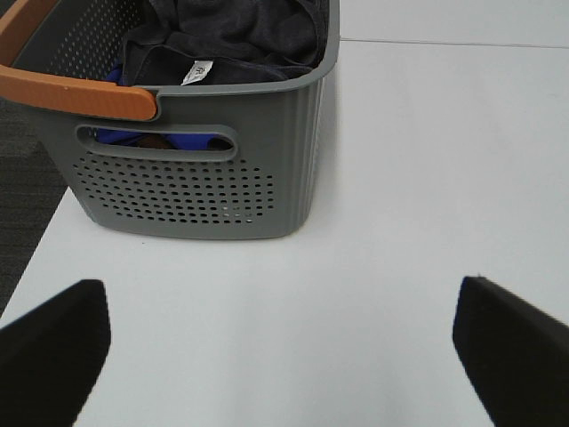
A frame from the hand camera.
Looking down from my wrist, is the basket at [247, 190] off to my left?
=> Yes.
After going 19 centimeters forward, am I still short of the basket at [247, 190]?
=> Yes.
